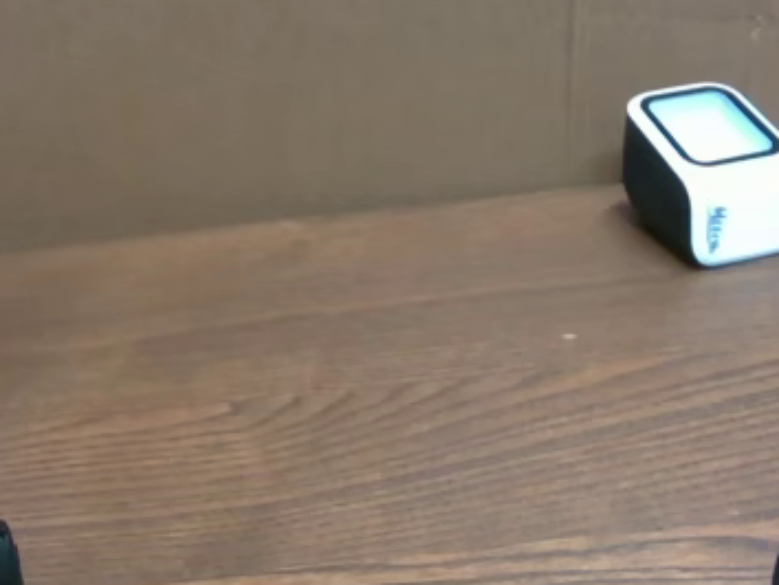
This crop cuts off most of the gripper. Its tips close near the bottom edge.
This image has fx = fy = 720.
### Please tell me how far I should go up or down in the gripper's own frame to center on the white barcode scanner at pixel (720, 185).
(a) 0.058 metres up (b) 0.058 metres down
(b)

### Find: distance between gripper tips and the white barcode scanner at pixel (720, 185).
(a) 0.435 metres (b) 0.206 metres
(a)

